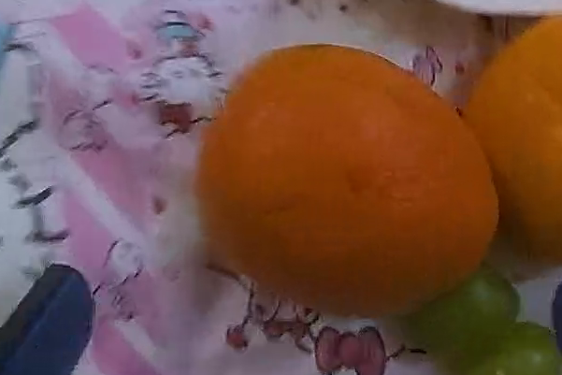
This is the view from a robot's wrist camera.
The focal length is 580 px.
What width must the gripper clear to close on the mandarin at (345,189)?
1. 7.5cm
2. 5.2cm
Answer: 1
How far away does the mandarin at (345,189) sit from the point where this was shot?
1. 25.0cm
2. 6.2cm
3. 12.5cm
Answer: 3
